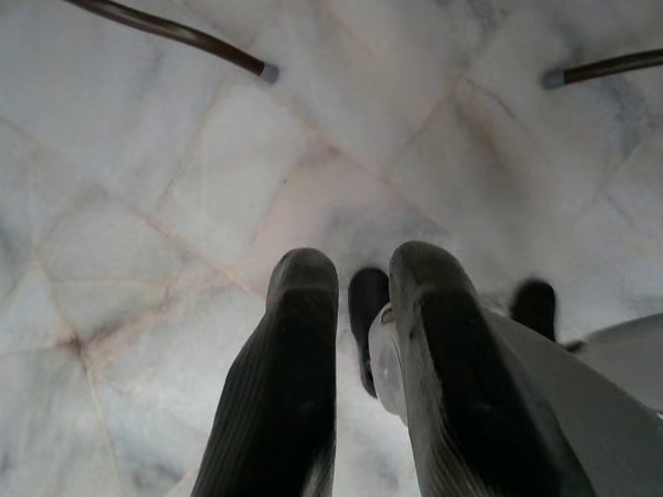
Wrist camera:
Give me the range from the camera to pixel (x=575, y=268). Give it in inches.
Its depth is about 25.6 in.
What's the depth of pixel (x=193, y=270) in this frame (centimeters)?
It's 65.4 cm away.
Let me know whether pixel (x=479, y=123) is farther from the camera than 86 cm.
no
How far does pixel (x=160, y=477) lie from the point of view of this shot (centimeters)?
66.6 cm.
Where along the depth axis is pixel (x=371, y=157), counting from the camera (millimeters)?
647 mm.
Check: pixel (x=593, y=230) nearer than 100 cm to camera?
yes
